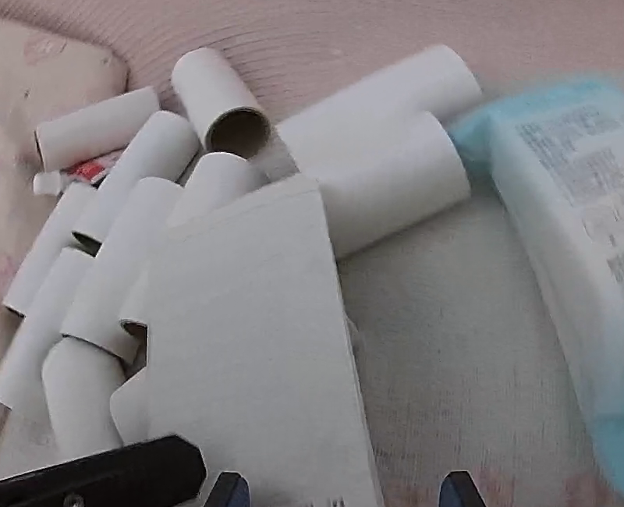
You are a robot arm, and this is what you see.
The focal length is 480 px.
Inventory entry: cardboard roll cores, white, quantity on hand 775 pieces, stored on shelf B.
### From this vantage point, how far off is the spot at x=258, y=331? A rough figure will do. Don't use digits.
fifteen centimetres

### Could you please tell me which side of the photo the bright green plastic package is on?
The plastic package is on the right side, but it is light blue and white rather than bright green.

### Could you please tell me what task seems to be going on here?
Picking up or sorting household items

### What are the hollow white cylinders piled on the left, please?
Empty cardboard tubes

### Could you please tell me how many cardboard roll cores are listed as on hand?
775 pieces

